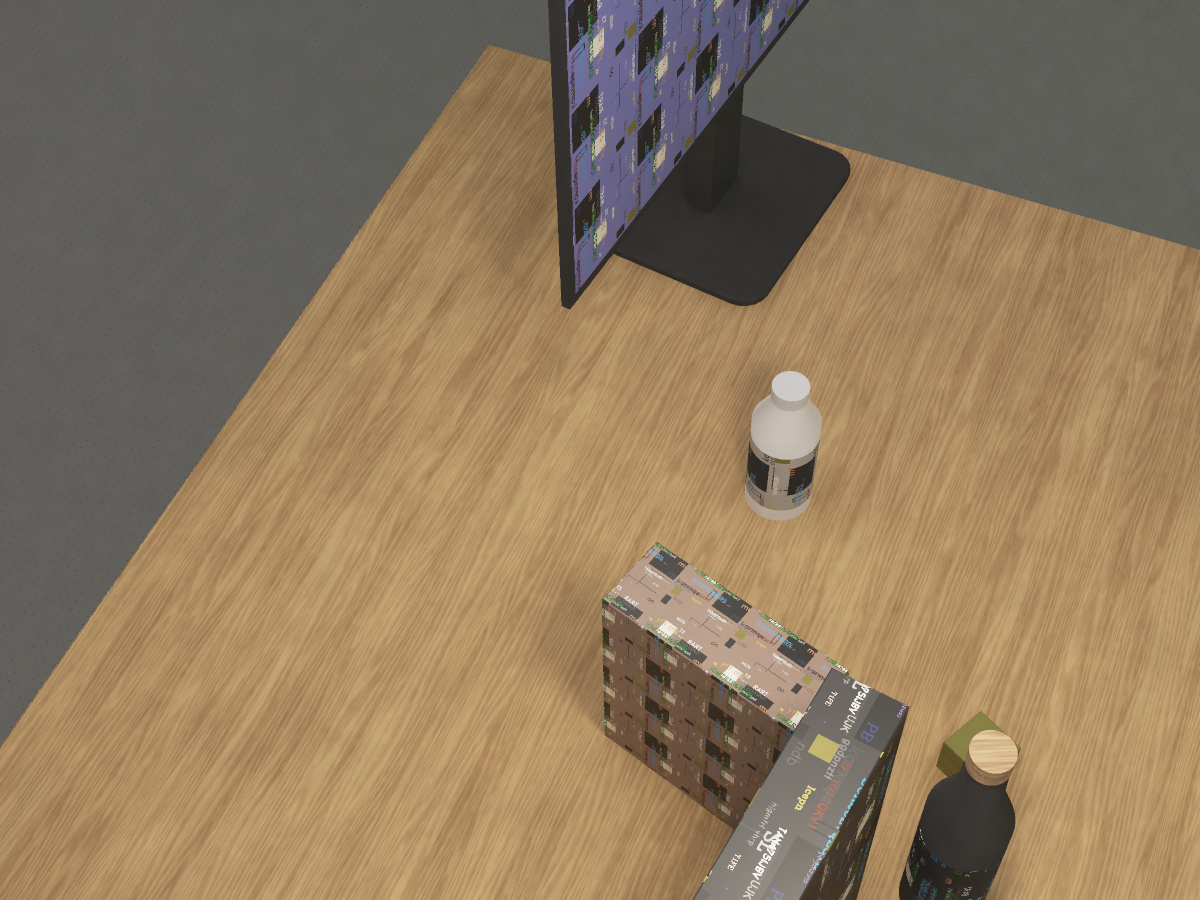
What is the distance between the camera and the bottle located at 964,826 (meters)? -> 1.15 metres.
Any idea how far the bottle located at 964,826 is from the box located at 702,681 (meters)? -> 0.19 metres.
Please tell me the depth of the monitor located at 648,125 as seen from the camera. I need it in meters. -> 1.41 metres.
Does the camera see point 829,175 at a greater distance than the box located at 702,681? -> Yes.
Is point 328,482 nearer to the camera than point 357,193, or the other way round? -> Point 328,482.
